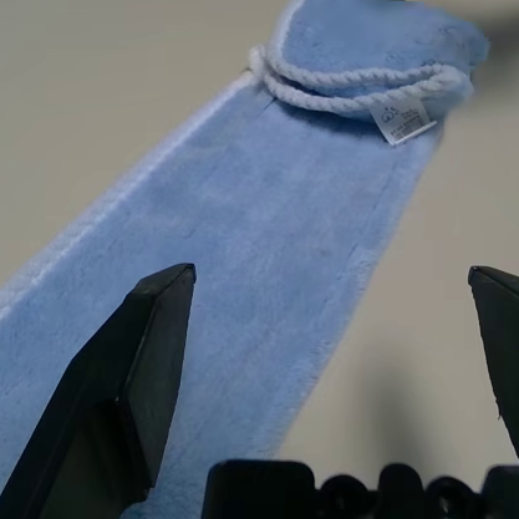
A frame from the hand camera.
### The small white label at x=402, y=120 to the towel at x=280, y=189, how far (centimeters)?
Just about 6.7 cm.

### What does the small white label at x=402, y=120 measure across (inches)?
About 0.8 in across.

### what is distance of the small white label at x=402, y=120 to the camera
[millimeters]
223 mm from the camera.

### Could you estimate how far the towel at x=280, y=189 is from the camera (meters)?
Its depth is about 0.203 m.

